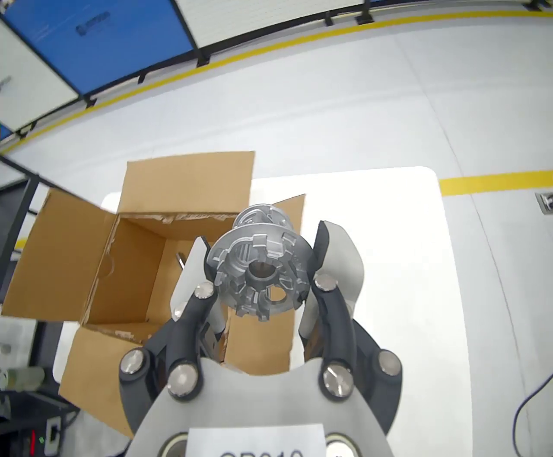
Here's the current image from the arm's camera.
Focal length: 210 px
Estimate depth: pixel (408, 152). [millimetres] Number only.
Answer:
1141
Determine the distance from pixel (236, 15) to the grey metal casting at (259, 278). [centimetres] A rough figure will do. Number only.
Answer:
243
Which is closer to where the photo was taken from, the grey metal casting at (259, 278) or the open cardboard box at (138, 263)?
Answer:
grey metal casting
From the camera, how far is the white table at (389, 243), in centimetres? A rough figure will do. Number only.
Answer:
44
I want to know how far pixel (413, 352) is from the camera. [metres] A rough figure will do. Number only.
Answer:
0.36
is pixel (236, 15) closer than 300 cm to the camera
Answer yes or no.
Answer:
Yes.
